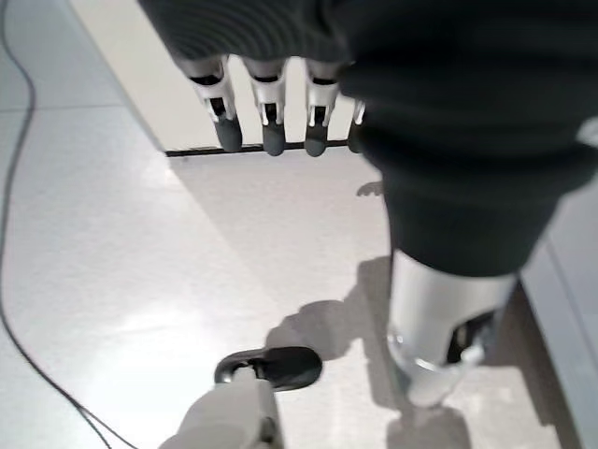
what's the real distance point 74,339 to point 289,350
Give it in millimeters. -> about 379 mm
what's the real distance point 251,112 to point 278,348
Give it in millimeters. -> about 426 mm
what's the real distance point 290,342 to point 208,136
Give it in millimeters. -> about 422 mm
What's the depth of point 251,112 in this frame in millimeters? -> about 513 mm
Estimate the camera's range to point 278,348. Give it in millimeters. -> about 522 mm
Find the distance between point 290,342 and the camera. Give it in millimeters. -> about 529 mm
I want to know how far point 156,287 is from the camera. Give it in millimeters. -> about 544 mm
